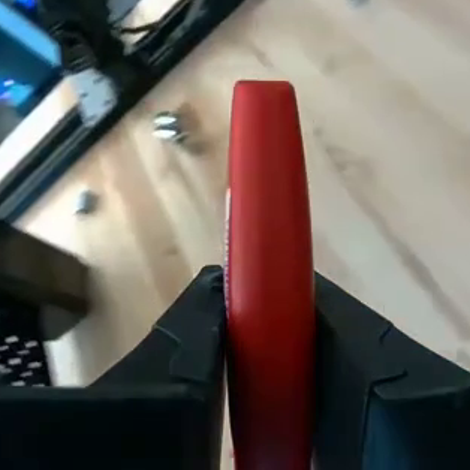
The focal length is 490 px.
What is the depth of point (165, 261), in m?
0.505
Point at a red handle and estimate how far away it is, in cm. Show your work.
Location: (265, 261)
Edge pixels: (223, 275), (313, 275)
Size in the image = 313 − 223 = 90 px
Actual size ≈ 1.5 cm
Depth = focal length × actual size ÷ size in the image = 490 × 1.5 ÷ 90 = 8.2 cm
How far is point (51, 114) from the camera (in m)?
0.728
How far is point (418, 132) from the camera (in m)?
0.400
